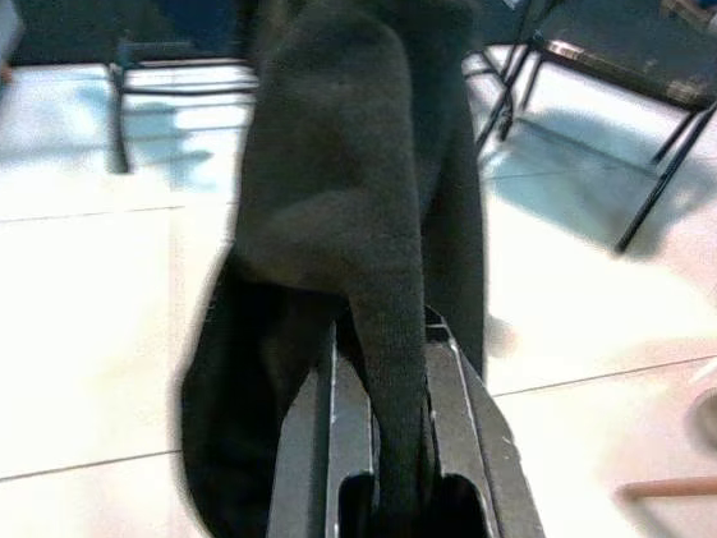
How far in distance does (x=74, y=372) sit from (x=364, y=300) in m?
0.89

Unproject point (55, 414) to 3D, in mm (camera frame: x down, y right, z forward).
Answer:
(222, -462, 785)

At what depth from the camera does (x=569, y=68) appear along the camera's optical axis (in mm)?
952

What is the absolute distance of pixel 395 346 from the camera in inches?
2.95

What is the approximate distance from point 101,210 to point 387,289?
1.11 m

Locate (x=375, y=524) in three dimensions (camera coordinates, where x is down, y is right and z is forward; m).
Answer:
(0.034, 0.002, 0.070)

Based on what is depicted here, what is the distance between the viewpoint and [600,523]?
796mm

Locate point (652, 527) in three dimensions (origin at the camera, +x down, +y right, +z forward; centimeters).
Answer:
(38.6, 44.0, 80.3)

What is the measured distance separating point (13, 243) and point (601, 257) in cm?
119.2

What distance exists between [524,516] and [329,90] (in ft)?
0.25

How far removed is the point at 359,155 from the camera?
0.09 metres

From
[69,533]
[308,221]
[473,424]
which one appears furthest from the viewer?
[69,533]

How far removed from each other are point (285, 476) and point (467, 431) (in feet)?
0.08

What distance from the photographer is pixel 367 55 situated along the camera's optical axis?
3.80 inches

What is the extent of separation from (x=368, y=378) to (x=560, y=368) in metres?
0.97

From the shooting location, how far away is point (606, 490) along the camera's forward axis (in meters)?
0.83

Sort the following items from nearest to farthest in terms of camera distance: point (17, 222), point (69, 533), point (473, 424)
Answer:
point (473, 424) → point (69, 533) → point (17, 222)

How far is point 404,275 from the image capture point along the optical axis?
0.08m

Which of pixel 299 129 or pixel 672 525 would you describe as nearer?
pixel 299 129

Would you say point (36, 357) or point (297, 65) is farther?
point (36, 357)

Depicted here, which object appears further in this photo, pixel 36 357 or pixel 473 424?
pixel 36 357

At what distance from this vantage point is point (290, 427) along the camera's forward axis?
7.2cm

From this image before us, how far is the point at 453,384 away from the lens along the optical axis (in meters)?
0.07
